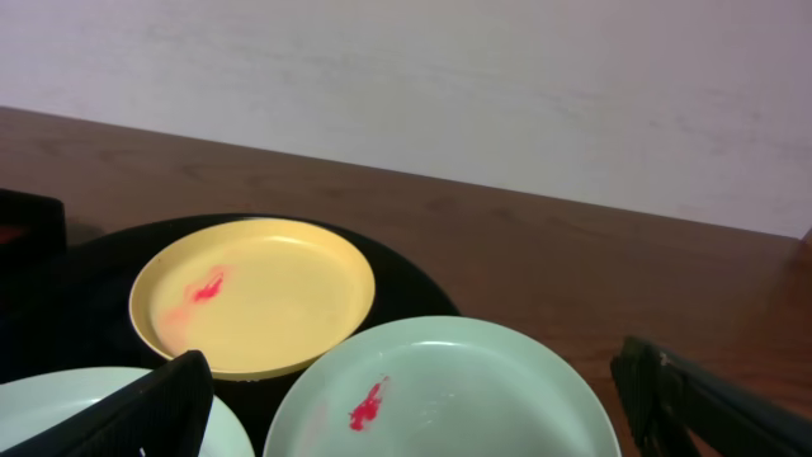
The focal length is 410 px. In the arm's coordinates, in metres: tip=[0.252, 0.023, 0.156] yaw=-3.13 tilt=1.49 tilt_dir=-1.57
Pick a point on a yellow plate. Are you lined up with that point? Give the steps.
Yellow plate: at (254, 295)
Going straight down, the gripper lands: below the image
Offset right in the image ~ -0.105 m
Offset up in the image ~ 0.202 m
Image right, in the arm's axes = (cos(yaw), sin(yaw)) = (cos(-3.13), sin(-3.13)) = (-1.000, -0.012)
Image up, in the arm's axes = (-sin(yaw), cos(yaw)) = (0.012, -1.000)
Move = offset right * image right + offset up * image up = -0.105 * (-1.000, -0.012) + 0.202 * (0.012, -1.000) = (0.107, -0.201) m
Target = tip + move = (0.252, 0.023) + (0.107, -0.201) = (0.359, -0.178) m
Distance to move = sqrt(0.107**2 + (-0.201)**2) = 0.228 m
Lined up (within 0.02 m)? 0.228 >= 0.02, so no
